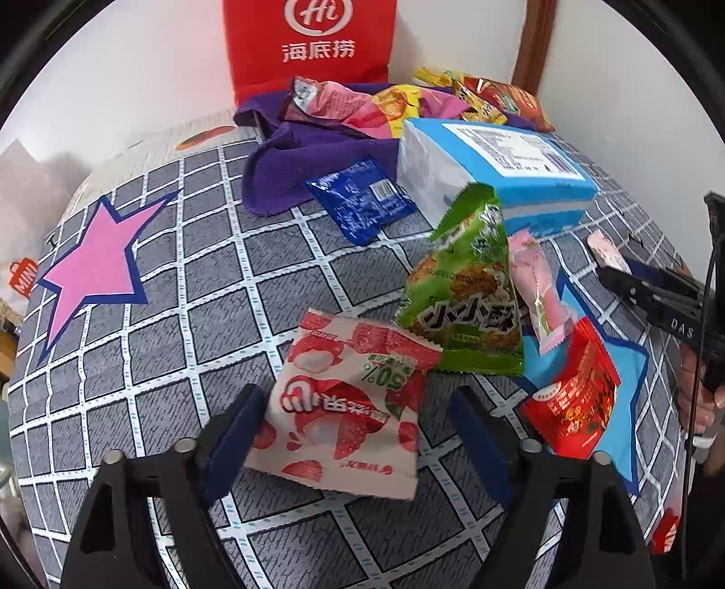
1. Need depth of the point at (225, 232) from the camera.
16.3 centimetres
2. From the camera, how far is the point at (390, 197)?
17.3 centimetres
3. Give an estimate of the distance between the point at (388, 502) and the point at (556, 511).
8.5 centimetres
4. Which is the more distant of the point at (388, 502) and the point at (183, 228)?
The point at (183, 228)
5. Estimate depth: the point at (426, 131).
14.2 centimetres
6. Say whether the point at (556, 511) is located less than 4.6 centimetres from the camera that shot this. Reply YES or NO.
NO
